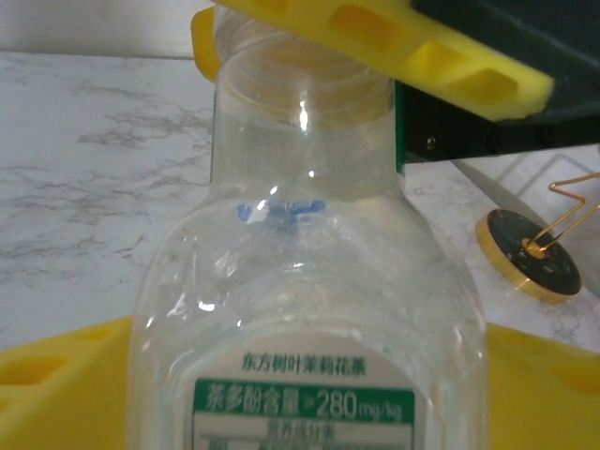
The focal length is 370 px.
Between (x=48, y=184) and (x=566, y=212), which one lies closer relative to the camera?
(x=48, y=184)

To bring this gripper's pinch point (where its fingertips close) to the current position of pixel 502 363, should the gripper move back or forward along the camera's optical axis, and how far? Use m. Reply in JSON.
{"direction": "back", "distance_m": 0.022}

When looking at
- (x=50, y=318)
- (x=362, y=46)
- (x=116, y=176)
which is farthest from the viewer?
(x=116, y=176)

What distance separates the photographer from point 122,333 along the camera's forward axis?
0.269ft

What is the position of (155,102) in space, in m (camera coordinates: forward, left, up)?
(0.460, 0.181, 0.152)

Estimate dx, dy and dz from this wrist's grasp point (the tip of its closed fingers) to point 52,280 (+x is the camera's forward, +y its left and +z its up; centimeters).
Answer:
(17.8, 18.5, -1.3)

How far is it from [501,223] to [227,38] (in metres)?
0.53

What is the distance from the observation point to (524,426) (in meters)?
0.07

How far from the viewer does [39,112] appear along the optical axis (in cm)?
38.0

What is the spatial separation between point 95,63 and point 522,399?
1.833ft

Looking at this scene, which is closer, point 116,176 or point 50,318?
point 50,318

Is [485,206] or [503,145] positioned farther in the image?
[485,206]

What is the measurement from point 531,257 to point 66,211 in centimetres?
55.1

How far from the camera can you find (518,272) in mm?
469

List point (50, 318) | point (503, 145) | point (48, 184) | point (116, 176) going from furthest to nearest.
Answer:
point (116, 176)
point (48, 184)
point (50, 318)
point (503, 145)

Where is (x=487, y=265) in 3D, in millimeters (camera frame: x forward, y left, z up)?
(483, -249, -56)

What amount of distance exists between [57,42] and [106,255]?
1.083 feet

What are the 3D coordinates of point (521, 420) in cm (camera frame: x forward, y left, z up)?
(6.7, -4.1, -3.6)

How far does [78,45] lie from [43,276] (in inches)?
13.76

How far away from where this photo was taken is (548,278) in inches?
18.82

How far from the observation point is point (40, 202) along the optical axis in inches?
12.29

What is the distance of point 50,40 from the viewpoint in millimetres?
451

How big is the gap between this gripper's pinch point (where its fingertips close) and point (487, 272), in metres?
0.45

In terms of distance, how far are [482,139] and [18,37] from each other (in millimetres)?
541

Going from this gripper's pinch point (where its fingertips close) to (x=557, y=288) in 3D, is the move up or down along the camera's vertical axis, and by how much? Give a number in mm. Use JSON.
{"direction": "down", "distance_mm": 54}

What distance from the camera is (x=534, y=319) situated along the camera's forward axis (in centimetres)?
44.5

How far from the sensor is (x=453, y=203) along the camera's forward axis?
56.0cm
